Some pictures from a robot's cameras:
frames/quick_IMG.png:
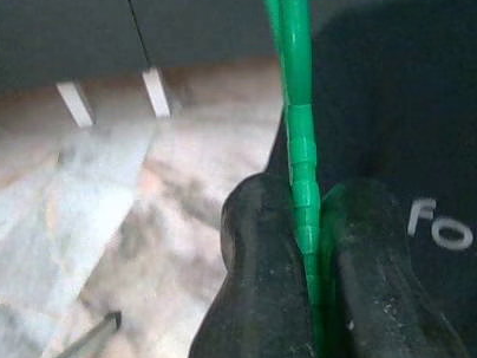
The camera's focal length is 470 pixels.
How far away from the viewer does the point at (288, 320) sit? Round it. 0.06 m.
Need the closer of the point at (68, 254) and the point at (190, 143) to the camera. The nearer one is the point at (68, 254).
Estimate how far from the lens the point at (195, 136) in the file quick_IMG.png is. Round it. Estimated at 1.11 m.
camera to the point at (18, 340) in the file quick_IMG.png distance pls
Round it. I'd estimate 0.83 m.
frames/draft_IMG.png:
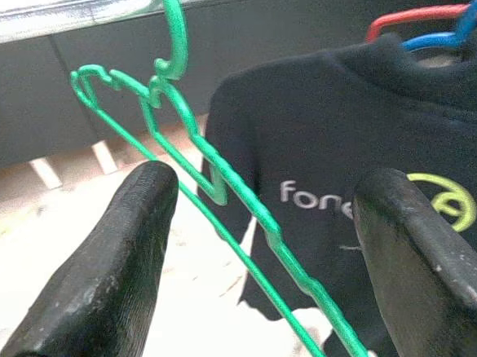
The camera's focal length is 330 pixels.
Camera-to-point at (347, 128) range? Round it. It's 0.26 m away.
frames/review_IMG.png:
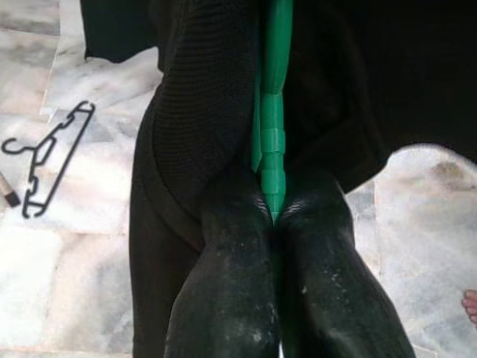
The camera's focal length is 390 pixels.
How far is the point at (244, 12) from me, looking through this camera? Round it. Around 0.08 m.
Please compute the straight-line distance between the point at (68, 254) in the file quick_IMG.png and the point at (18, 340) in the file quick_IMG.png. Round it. About 0.18 m.
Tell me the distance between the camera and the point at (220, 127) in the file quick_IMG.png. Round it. 1.12 m.
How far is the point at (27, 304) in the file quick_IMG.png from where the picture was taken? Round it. About 0.88 m.
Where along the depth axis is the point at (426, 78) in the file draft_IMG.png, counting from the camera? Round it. Close to 0.21 m.
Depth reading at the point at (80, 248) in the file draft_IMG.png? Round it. That's 0.06 m.
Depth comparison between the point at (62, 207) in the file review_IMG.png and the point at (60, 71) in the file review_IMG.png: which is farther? Farther: the point at (60, 71) in the file review_IMG.png
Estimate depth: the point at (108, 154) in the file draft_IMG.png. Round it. Approximately 1.11 m.
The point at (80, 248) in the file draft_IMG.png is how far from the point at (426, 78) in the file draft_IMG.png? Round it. Roughly 0.23 m in a straight line.
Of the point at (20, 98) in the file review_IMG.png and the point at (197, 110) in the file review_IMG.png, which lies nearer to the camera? Looks like the point at (197, 110) in the file review_IMG.png.
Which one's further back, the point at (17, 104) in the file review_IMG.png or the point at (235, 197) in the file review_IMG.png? The point at (17, 104) in the file review_IMG.png is deeper.
